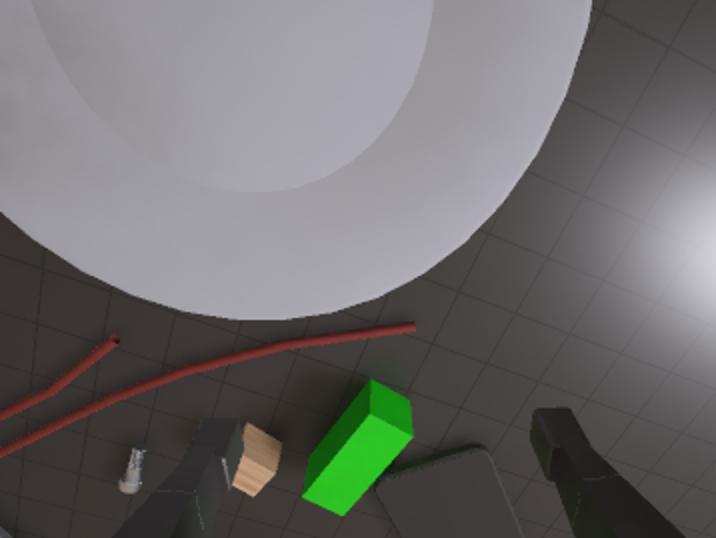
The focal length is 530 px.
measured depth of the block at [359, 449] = 26.4cm
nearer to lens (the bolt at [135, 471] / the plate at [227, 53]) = the plate
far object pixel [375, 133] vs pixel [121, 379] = pixel [121, 379]
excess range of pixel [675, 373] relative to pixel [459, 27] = 5.9cm
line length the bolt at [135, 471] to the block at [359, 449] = 13.9cm
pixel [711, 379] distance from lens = 27.8cm
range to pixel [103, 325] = 28.1cm
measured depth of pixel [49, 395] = 29.2cm
